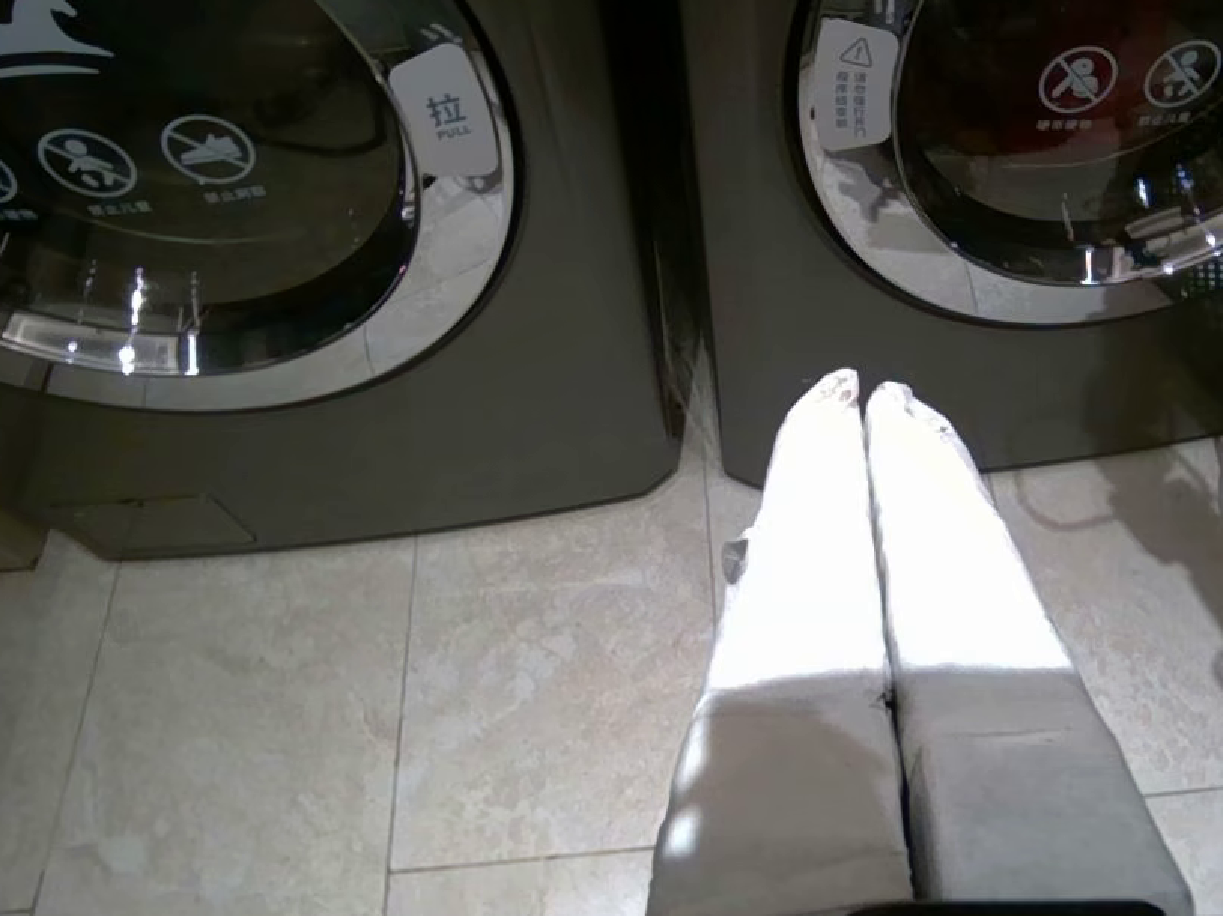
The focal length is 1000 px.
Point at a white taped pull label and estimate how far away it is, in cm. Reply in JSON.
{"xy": [433, 80], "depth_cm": 62.2}
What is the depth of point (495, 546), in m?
1.13
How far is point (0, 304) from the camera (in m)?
0.74
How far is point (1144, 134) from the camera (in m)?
0.73
